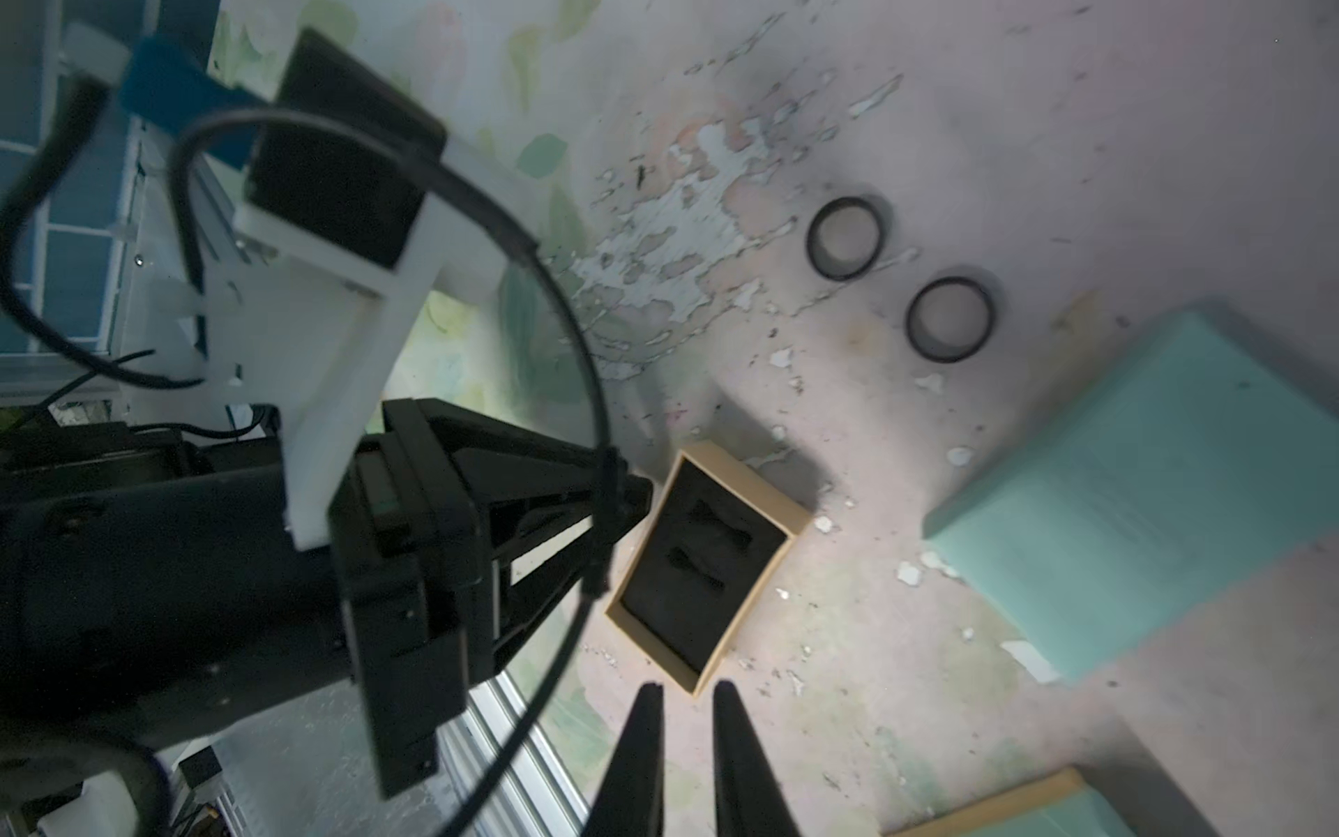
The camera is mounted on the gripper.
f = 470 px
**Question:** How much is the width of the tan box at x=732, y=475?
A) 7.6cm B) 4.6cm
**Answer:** B) 4.6cm

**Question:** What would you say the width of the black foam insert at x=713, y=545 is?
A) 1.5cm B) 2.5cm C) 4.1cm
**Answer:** C) 4.1cm

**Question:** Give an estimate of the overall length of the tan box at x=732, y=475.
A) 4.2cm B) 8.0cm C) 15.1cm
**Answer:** B) 8.0cm

